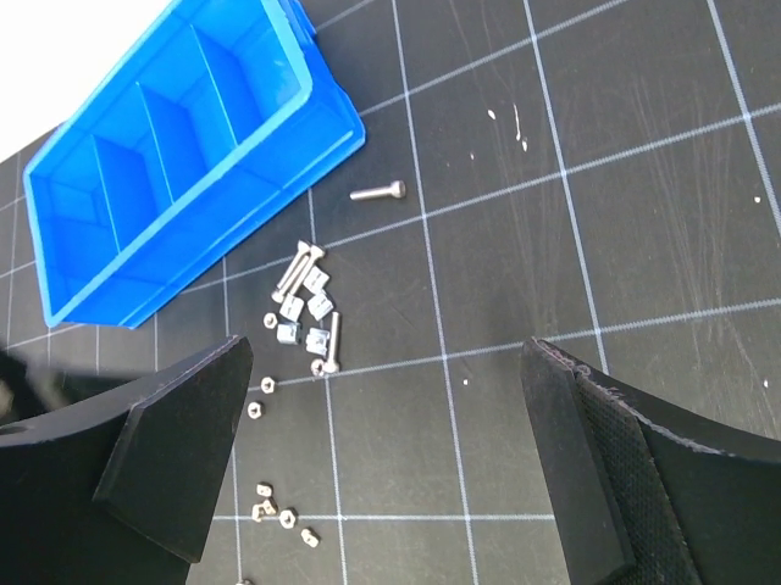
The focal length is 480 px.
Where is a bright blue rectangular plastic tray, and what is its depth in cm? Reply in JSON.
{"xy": [183, 134], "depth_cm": 48.7}
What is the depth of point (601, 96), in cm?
31.6
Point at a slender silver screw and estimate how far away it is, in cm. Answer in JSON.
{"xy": [394, 189], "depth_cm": 37.3}
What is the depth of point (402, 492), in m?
0.34
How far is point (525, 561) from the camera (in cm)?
29.9
